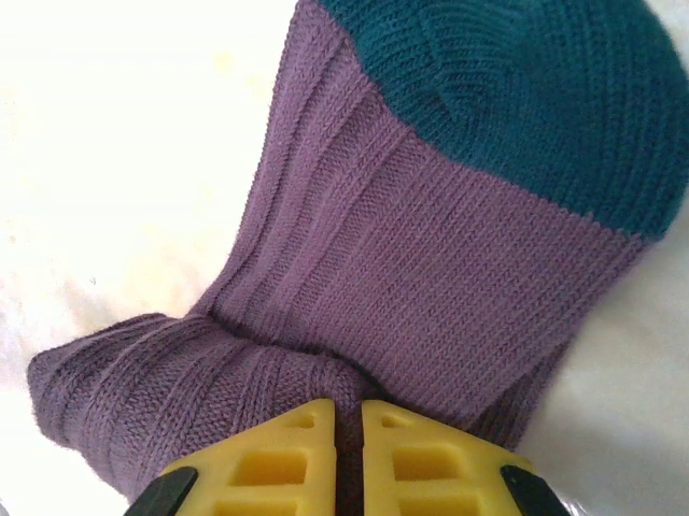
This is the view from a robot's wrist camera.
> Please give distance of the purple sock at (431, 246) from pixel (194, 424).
5.9 cm
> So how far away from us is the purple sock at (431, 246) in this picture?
8.1 cm
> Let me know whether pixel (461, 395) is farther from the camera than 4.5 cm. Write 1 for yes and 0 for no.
1
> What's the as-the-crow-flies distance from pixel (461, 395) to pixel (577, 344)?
2.5 cm
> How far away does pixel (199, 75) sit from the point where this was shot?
12.4 cm
